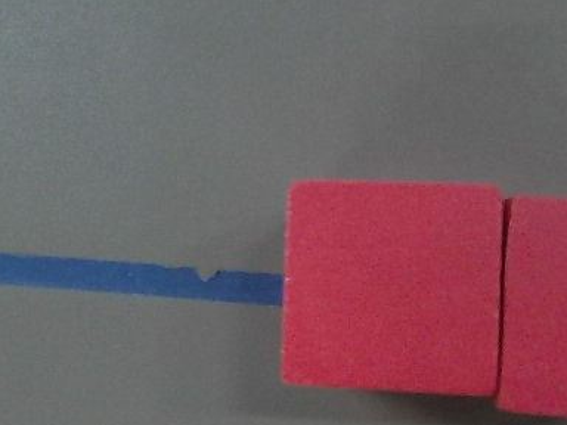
Q: Need to know the nearer one: pixel (423, 405) or pixel (331, 210).
A: pixel (331, 210)
Q: Need to know the nearer one: pixel (507, 318) or pixel (45, 396).
A: pixel (507, 318)
Q: Say the depth of pixel (533, 109). I need it in centimetres.
A: 20.3 cm
Q: Need depth of pixel (223, 70) from the camera. I need it in centimetres.
A: 21.8 cm
Q: Check whether the distance from the camera to pixel (508, 37) is below 10 cm. Reply YES or NO.
A: NO
Q: What's the length of the vector from pixel (223, 70) to pixel (45, 396)? I need it in centimetres.
A: 11.7 cm
Q: What's the spatial distance between pixel (331, 210) and pixel (508, 37)? I need it in centimetres.
A: 8.8 cm
